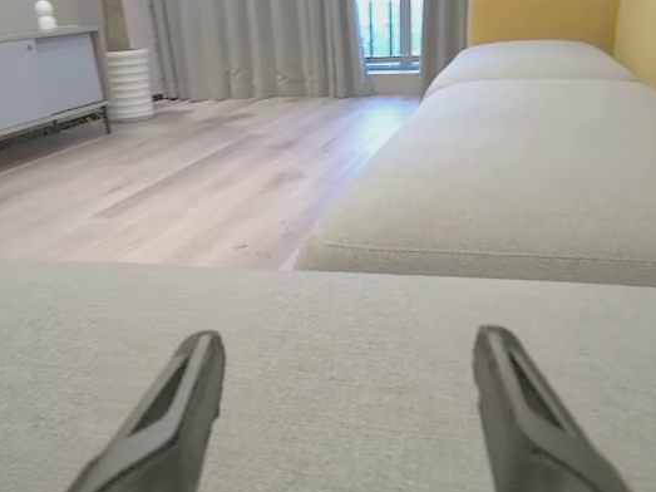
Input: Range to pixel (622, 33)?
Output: 228.8 centimetres.
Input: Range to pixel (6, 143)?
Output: 308.0 centimetres.
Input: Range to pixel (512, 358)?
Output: 9.6 centimetres.
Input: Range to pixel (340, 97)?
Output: 386.4 centimetres.
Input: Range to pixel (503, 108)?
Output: 112.5 centimetres.
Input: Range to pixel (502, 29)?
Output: 266.1 centimetres.
